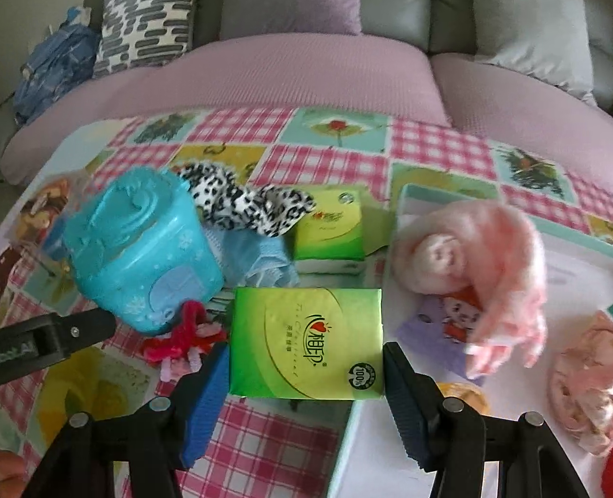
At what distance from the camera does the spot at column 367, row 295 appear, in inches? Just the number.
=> 4.6
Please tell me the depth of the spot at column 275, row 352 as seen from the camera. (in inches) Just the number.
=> 4.3
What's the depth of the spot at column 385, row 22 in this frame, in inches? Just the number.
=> 25.4
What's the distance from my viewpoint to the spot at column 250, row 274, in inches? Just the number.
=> 7.4
